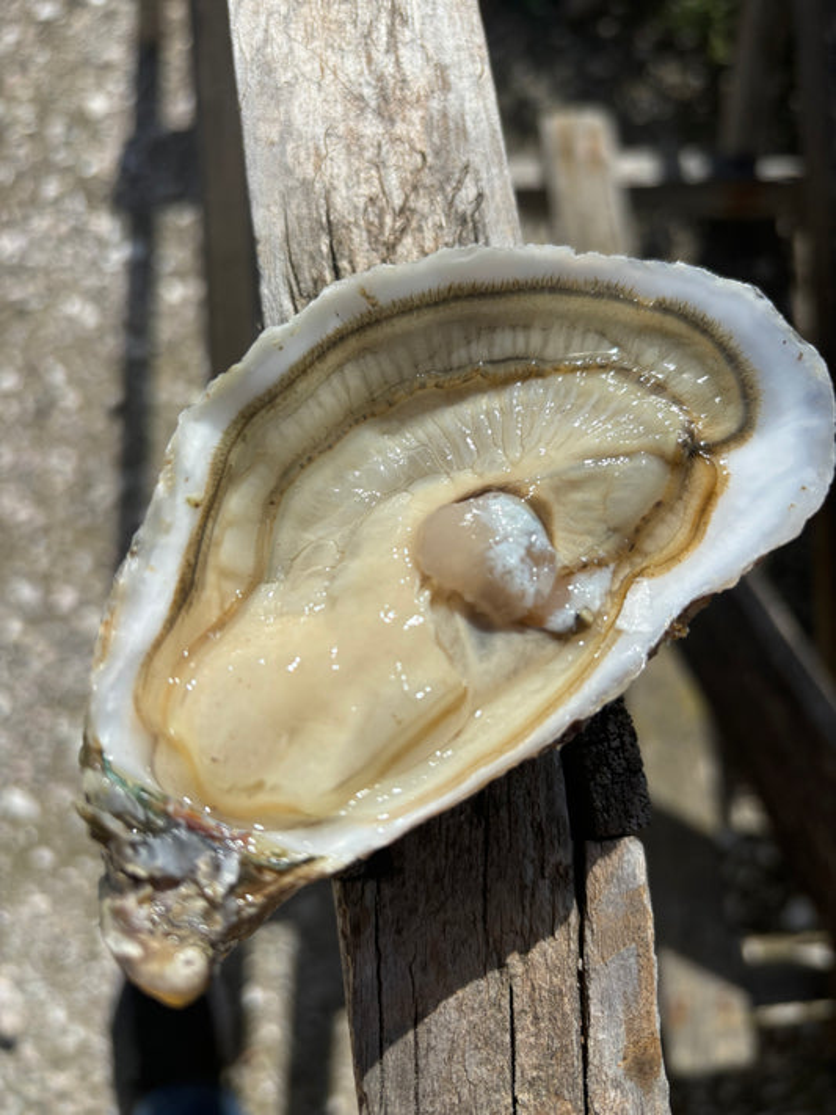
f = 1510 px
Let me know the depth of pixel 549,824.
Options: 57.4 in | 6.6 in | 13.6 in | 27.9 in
6.6 in
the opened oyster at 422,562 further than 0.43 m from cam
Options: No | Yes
No
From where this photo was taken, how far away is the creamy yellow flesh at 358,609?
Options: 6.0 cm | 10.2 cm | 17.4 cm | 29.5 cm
17.4 cm
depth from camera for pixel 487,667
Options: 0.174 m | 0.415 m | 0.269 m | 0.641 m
0.174 m
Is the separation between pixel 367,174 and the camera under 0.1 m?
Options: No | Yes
No
